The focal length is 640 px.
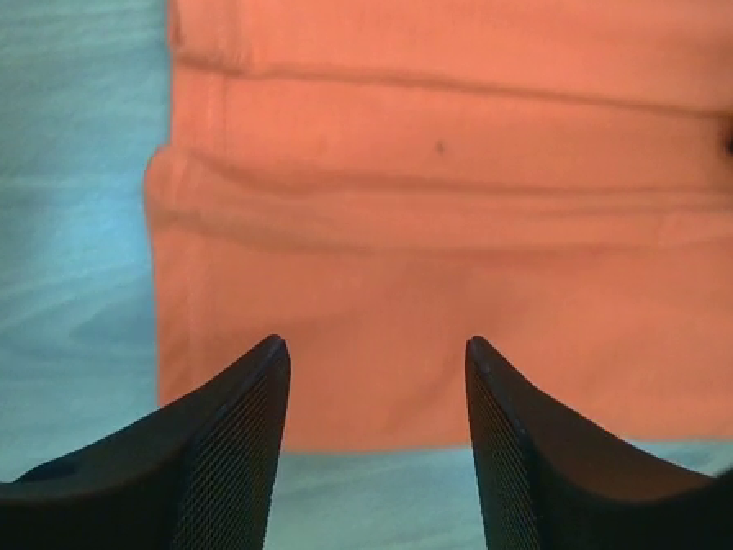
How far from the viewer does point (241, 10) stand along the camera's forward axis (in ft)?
0.681

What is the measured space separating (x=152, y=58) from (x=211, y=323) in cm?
8.7

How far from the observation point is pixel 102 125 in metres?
0.208

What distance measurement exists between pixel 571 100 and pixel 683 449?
0.456ft

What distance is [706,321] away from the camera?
0.231m

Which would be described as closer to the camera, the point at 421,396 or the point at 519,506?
the point at 519,506

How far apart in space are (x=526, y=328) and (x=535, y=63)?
0.303 ft

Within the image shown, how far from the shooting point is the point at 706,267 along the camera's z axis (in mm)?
229

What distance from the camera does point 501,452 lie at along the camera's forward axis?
0.094 metres

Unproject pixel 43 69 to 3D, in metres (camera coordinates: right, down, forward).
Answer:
(-0.101, -0.064, 0.205)

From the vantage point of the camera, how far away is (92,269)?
21.2 centimetres

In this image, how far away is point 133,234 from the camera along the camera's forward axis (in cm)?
21.3

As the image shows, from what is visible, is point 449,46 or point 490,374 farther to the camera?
point 449,46

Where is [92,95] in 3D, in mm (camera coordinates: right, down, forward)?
(-87, -57, 207)

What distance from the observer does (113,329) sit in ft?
0.705

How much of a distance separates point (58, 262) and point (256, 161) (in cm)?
7.2

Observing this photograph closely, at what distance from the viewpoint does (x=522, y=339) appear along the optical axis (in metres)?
0.224

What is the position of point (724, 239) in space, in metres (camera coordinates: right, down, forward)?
(0.132, -0.013, 0.229)

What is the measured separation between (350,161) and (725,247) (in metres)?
0.141

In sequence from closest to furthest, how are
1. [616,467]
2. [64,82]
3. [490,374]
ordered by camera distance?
[616,467] < [490,374] < [64,82]

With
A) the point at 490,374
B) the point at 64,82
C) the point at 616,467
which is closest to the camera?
the point at 616,467

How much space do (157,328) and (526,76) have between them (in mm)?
149
